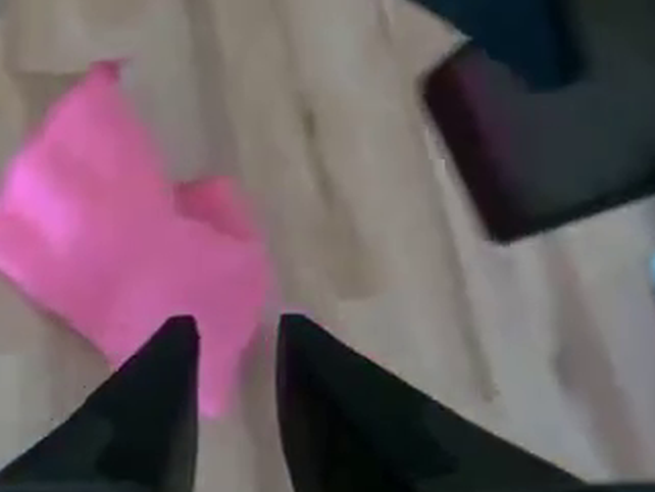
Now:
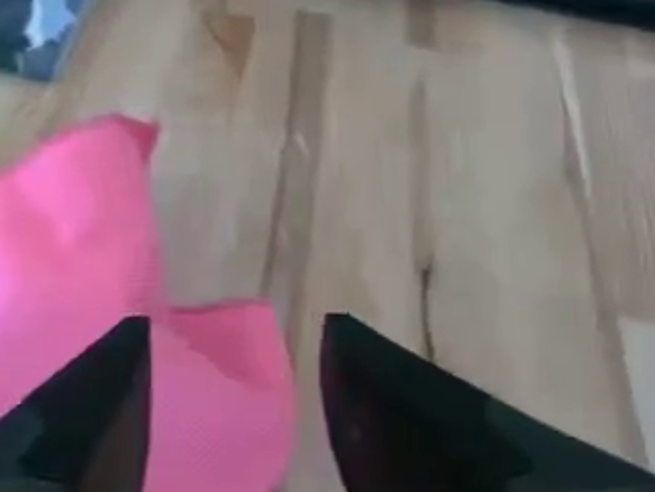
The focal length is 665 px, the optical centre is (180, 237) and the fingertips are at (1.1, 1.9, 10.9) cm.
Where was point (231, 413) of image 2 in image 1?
[232, 260]
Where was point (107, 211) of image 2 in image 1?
[126, 146]
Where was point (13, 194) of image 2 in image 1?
[54, 149]
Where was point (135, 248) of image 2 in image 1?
[153, 165]
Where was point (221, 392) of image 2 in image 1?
[222, 247]
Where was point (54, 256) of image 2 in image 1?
[100, 186]
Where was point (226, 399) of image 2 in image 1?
[226, 251]
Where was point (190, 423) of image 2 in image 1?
[216, 272]
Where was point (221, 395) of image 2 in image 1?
[223, 248]
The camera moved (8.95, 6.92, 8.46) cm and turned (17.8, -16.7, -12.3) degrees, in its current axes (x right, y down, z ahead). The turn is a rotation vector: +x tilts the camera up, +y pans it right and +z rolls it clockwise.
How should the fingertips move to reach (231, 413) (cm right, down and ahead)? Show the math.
Same point in image 1: (232, 260)
Lens distortion: small
Without the rotation = (232, 260) rotated by (-17.8, 16.7, 12.3) degrees = (417, 521)
Disparity in x = 417 - 231 = 186 px
Pixels from centre = 417 - 180 = 237 px
Depth = (focal length · move right - pixels from centre · move ahead) / disparity = (665 · 8.95 - 237 · 8.46) / 186 = (5951.75 - 2005.02) / 186 = 3946.73 / 186 = 21.2 cm
Right of the camera = (x - centre x) · depth / focal length = (231 - 180) · 21.2 / 665 = 1.6 cm
Down from the camera = (y - centre y) · depth / focal length = (413 - 237) · 21.2 / 665 = 5.6 cm
From the fingertips = (right, down, depth) - fingertips = (1.6, 5.6, 21.2) - (1.1, 1.9, 10.9) = (0.5, 3.7, 10.3) cm
Between the fingers? no
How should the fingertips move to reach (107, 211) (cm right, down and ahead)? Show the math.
Same point in image 1: (126, 146)
Lens distortion: small
Without the rotation = (126, 146) rotated by (-17.8, 16.7, 12.3) degrees = (321, 366)
Disparity in x = 321 - 107 = 214 px
Pixels from centre = 321 - 180 = 141 px
Depth = (focal length · move right - pixels from centre · move ahead) / disparity = (665 · 8.95 - 141 · 8.46) / 214 = (5951.75 - 1192.86) / 214 = 4758.89 / 214 = 22.2 cm
Right of the camera = (x - centre x) · depth / focal length = (107 - 180) · 22.2 / 665 = -2.4 cm
Down from the camera = (y - centre y) · depth / focal length = (211 - 237) · 22.2 / 665 = -0.9 cm
From the fingertips = (right, down, depth) - fingertips = (-2.4, -0.9, 22.2) - (1.1, 1.9, 10.9) = (-3.5, -2.8, 11.3) cm
Between the fingers? no
